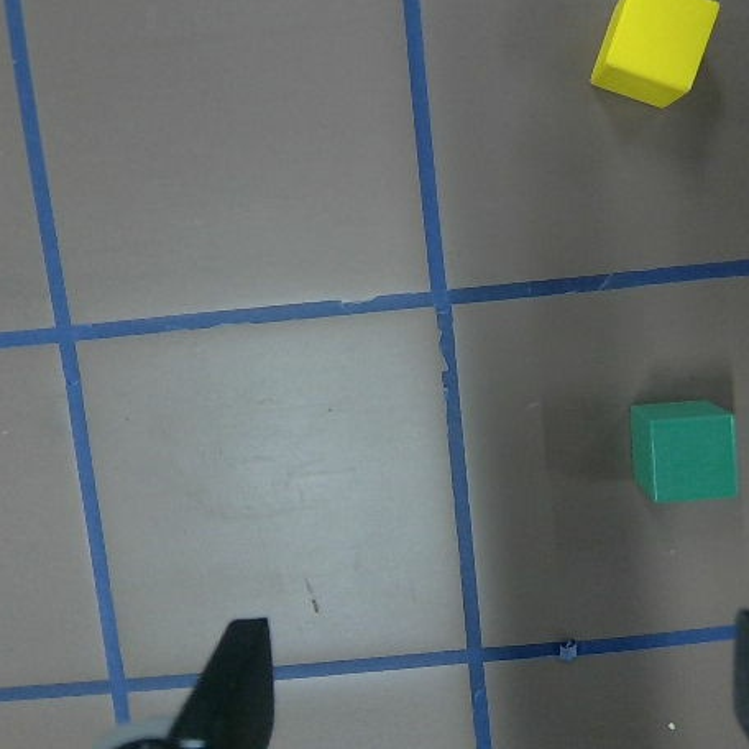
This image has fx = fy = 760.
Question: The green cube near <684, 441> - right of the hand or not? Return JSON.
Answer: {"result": true}

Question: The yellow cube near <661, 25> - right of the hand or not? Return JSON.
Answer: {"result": true}

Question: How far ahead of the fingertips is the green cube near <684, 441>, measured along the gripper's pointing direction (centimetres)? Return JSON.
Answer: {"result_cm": 27.7}

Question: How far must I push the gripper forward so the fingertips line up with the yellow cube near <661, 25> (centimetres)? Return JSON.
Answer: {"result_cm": 27.4}

